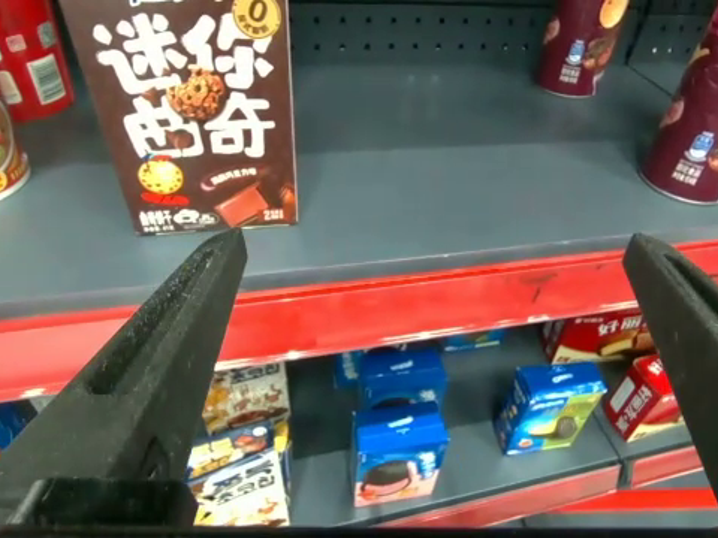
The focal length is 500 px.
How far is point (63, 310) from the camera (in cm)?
24.5
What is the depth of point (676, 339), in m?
0.104
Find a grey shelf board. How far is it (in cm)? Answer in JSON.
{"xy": [480, 472], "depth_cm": 61.3}
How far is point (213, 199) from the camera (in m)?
0.273
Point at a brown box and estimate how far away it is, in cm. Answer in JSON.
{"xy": [184, 59], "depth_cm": 21.9}
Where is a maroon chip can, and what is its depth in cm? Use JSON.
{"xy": [584, 27], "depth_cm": 43.5}
